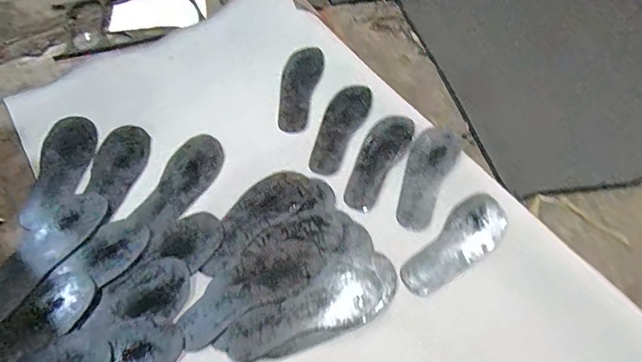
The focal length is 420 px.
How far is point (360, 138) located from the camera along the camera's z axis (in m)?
0.860

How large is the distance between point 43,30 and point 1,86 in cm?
18.3

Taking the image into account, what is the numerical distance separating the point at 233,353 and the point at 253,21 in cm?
74.6

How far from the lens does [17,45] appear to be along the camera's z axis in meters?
1.015

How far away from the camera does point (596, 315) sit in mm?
688

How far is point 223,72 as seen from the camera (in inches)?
39.57

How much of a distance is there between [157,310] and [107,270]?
0.368 ft

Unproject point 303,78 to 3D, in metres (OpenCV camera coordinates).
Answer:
(-0.038, -0.228, 0.938)

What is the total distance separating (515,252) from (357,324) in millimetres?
305

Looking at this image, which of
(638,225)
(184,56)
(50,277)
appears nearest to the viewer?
(50,277)

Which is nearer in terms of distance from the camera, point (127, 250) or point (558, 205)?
point (127, 250)

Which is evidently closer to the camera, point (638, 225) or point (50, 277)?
point (50, 277)

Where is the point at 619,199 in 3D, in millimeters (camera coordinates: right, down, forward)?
(582, 36, 824)

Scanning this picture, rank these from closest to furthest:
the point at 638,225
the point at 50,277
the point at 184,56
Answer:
the point at 50,277
the point at 638,225
the point at 184,56

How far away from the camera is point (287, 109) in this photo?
0.905m

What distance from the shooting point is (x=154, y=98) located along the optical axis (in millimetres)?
1005

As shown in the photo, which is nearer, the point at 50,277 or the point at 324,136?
the point at 50,277

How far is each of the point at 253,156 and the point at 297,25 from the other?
360 mm

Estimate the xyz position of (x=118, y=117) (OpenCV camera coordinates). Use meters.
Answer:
(-0.463, -0.146, 0.965)

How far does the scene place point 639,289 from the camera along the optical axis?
2.410ft

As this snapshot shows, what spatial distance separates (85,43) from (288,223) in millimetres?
701

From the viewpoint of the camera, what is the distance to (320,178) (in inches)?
32.07

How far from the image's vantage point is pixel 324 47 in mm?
958
